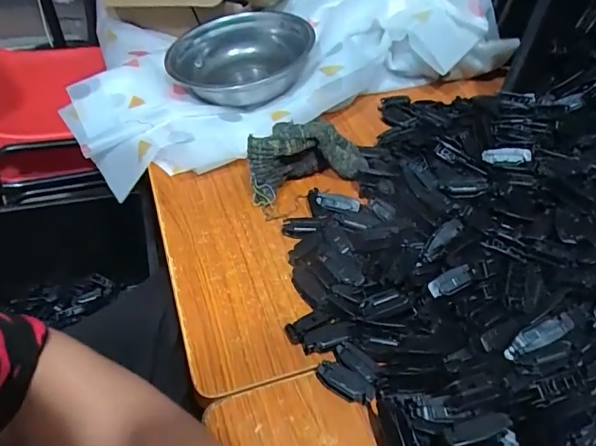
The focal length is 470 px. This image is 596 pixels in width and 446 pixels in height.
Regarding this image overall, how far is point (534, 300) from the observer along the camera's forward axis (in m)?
0.369

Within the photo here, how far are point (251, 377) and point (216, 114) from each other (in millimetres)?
359

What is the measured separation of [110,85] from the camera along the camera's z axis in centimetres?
67.0

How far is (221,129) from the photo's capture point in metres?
0.587

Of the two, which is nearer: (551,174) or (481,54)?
(551,174)

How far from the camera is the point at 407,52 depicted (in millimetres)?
696

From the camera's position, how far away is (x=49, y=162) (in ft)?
2.878

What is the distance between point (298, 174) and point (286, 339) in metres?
0.213

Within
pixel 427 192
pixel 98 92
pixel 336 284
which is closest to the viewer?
pixel 336 284

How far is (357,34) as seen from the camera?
66.7 cm

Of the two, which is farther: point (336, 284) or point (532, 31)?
point (532, 31)

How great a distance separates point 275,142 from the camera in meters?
0.490

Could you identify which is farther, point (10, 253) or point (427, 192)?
point (10, 253)

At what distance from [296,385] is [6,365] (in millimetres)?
209

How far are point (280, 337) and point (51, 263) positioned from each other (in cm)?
74.5

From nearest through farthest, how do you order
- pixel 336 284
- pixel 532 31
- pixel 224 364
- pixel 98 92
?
1. pixel 224 364
2. pixel 336 284
3. pixel 532 31
4. pixel 98 92

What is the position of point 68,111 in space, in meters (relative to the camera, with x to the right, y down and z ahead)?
(-0.306, -0.149, 0.626)

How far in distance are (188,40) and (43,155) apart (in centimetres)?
40.2

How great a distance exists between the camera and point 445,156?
53.7cm

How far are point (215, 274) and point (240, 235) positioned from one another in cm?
5.7

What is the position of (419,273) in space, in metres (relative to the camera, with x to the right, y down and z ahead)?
(0.111, 0.046, 0.423)

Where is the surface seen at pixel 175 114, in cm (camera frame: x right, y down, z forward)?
(-15.4, -13.7, 58.8)

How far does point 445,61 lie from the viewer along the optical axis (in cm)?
63.7
